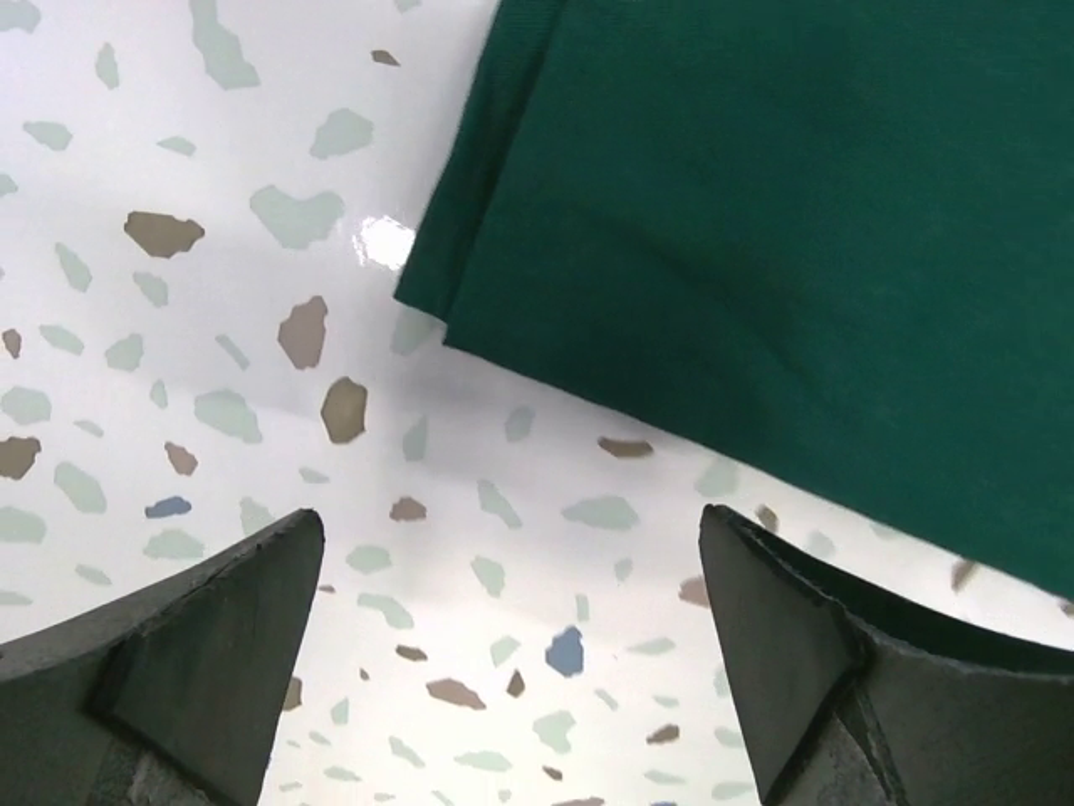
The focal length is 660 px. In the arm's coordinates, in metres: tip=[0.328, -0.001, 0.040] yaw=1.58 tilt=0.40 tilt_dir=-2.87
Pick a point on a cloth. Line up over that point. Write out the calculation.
Cloth: at (769, 227)
Where the gripper would land: (528, 450)
Error right in the image: about 0.053 m
Error up in the image: about 0.062 m
Image right, in the arm's axes = (cos(yaw), sin(yaw)) = (cos(1.58), sin(1.58)) = (-0.009, 1.000)
Image up, in the arm's axes = (-sin(yaw), cos(yaw)) = (-1.000, -0.009)
Move = error right * image right + error up * image up = 0.053 * (-0.009, 1.000) + 0.062 * (-1.000, -0.009) = (-0.062, 0.052) m
Goal = tip + move = (0.328, -0.001) + (-0.062, 0.052) = (0.266, 0.051) m
Distance to move = sqrt((-0.062)^2 + 0.052^2) = 0.081 m
Lined up already (within 0.02 m)? 0.081 >= 0.02, so no
